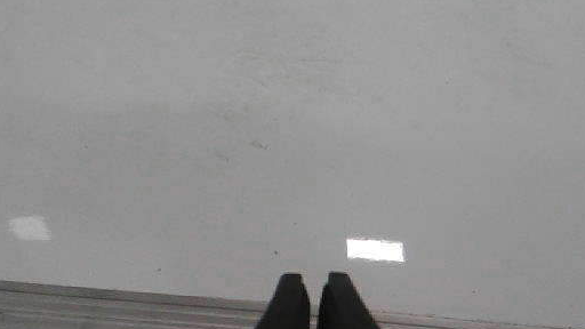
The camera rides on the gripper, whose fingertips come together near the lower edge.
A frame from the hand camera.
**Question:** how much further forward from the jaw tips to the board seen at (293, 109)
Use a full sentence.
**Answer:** The gripper's remaining advance to be level with the board seen at (293, 109) is 3.0 inches.

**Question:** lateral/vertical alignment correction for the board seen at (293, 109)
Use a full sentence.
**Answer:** Aiming the tool tip at the board seen at (293, 109) without moving forward requires 0.2 inches to the left and 0.9 inches up.

